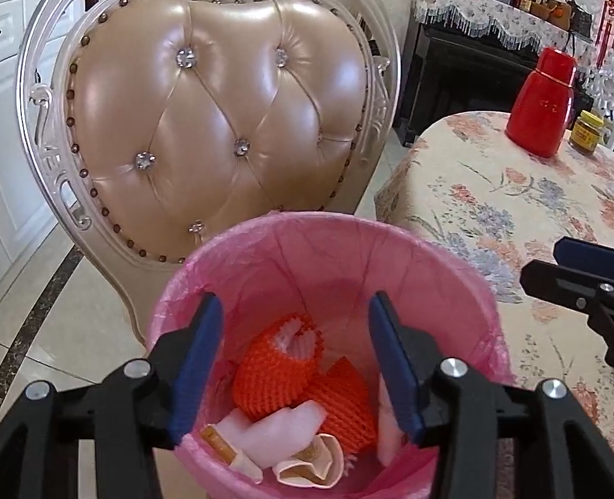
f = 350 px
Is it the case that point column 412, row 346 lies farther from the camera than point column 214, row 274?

No

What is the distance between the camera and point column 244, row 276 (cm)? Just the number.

29.8

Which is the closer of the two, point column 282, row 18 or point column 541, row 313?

point column 541, row 313

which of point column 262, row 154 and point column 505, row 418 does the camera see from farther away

point column 262, row 154

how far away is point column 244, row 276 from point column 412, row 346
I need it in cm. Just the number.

22.1

